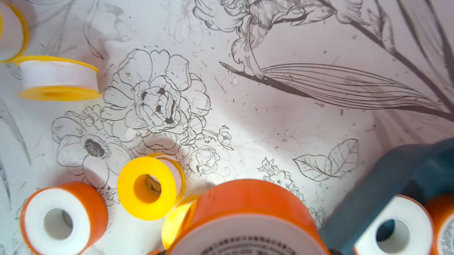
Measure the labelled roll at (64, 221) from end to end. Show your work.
Actual span ≈ 7.0 cm
Edges: (39, 190), (86, 248)
Span in pixels = √((86 − 39)² + (248 − 190)²) = 75 px
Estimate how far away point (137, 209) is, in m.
0.21
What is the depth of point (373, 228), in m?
0.19
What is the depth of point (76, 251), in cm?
21.4
